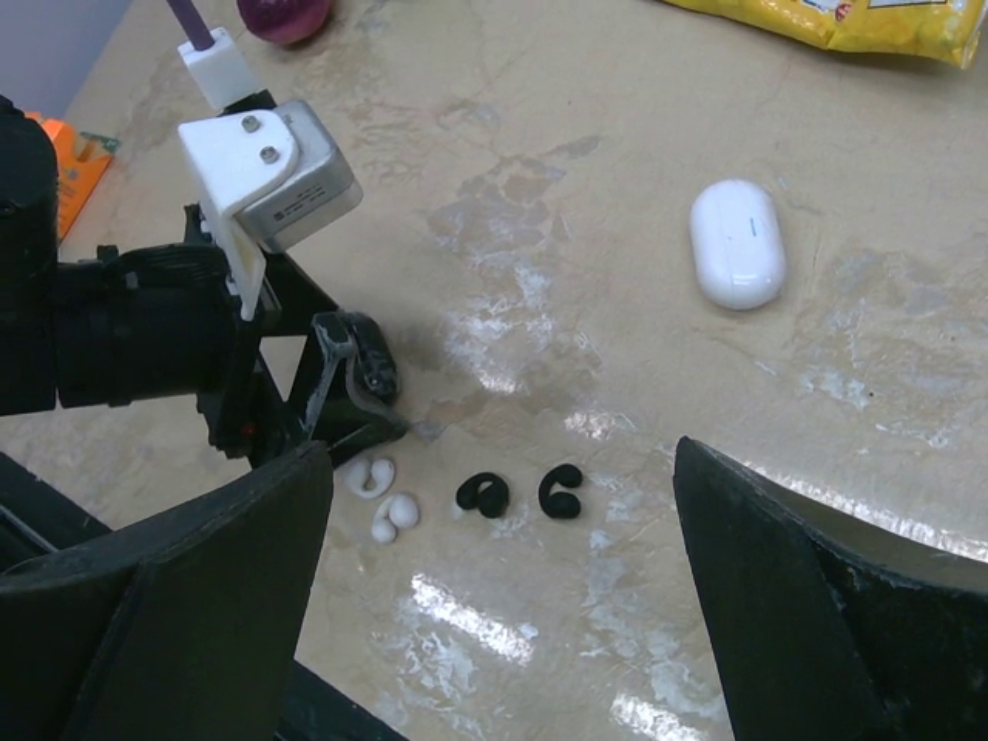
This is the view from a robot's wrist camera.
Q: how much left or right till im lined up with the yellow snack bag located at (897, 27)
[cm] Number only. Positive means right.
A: 17.9
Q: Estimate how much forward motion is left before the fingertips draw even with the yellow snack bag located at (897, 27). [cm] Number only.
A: 21.6
